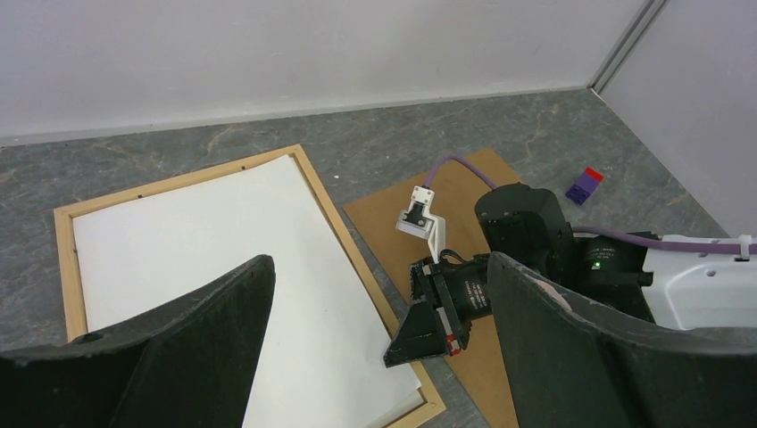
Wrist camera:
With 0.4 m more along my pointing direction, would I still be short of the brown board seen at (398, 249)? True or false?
False.

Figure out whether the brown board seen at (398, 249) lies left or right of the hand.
Right.

